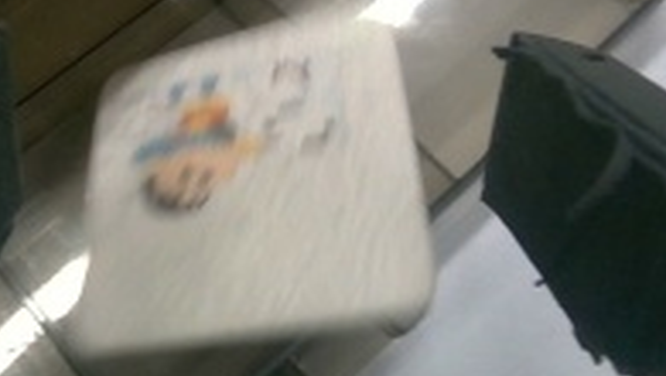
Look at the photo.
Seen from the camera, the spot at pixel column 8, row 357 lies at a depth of 13 centimetres.
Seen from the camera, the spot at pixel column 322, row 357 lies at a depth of 14 centimetres.
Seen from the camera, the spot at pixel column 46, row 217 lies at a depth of 14 centimetres.
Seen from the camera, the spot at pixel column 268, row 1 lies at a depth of 17 centimetres.
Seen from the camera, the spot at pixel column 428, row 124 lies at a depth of 16 centimetres.
